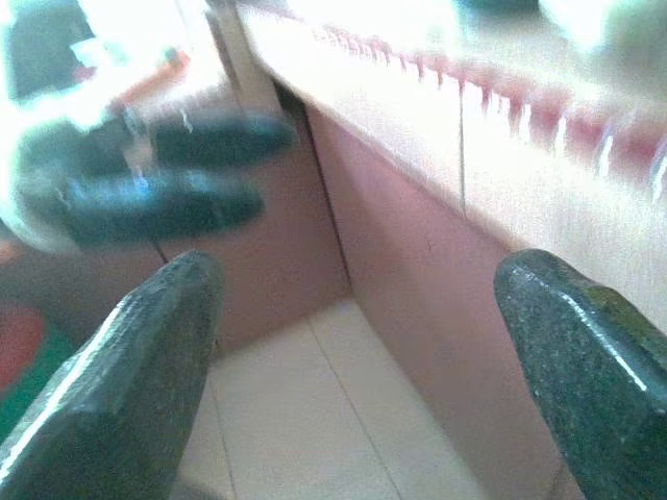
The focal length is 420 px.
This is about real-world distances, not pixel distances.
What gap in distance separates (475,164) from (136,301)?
194mm

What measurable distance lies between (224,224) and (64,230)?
7.2 centimetres

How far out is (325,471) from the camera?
0.838 meters

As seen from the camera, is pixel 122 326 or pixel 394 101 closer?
pixel 122 326

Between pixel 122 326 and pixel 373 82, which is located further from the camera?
pixel 373 82

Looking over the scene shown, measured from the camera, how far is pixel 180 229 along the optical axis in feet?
0.529

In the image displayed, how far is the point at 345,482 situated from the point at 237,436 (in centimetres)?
26.4

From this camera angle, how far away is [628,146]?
0.137m

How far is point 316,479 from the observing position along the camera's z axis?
2.725ft

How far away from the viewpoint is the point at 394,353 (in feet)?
3.073

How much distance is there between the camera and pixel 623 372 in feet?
0.196

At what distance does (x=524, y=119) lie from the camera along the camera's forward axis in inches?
6.97

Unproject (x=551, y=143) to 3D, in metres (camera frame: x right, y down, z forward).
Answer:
(0.087, -0.040, 0.166)

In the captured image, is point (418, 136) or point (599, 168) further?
point (418, 136)

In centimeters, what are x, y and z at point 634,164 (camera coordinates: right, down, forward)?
(10.0, -2.6, 13.7)

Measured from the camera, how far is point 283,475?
0.846 metres

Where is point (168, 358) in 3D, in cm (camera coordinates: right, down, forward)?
(-2.7, 1.9, 6.8)

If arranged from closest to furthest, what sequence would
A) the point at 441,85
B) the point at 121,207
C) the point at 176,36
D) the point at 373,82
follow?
the point at 121,207, the point at 441,85, the point at 373,82, the point at 176,36

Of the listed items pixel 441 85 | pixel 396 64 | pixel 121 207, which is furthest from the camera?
pixel 396 64

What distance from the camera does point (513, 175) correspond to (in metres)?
0.196

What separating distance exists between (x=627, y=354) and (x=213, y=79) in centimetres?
77.5

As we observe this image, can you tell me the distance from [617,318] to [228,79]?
0.733 meters
